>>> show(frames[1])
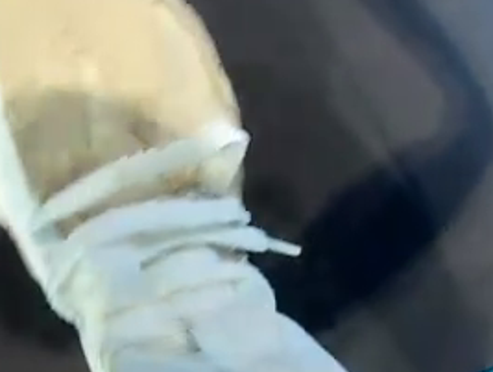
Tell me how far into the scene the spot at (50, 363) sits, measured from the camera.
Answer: 26.7cm
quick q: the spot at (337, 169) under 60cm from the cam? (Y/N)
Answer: Y
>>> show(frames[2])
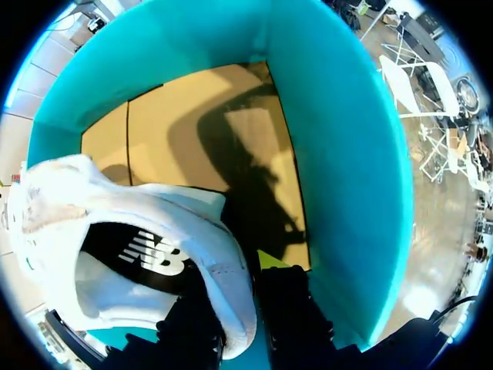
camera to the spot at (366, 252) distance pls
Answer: 6.8cm
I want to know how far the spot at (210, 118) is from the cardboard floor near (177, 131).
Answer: 4.4cm
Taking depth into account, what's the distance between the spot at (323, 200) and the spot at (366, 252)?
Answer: 6.1cm
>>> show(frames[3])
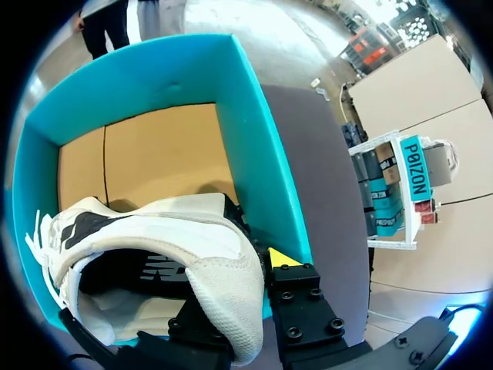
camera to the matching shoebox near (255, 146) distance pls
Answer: 15.5cm
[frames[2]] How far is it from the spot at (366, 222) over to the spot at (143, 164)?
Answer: 23.0cm
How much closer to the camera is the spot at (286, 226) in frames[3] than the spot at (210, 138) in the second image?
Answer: 4.1cm
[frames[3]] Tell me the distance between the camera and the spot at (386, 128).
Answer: 134.6cm
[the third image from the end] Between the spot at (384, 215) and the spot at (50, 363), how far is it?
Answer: 34.2cm
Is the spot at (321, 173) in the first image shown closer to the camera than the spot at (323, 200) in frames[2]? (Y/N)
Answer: N
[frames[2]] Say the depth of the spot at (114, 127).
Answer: 18.0cm
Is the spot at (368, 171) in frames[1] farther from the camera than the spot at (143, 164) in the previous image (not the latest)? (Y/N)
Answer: Y
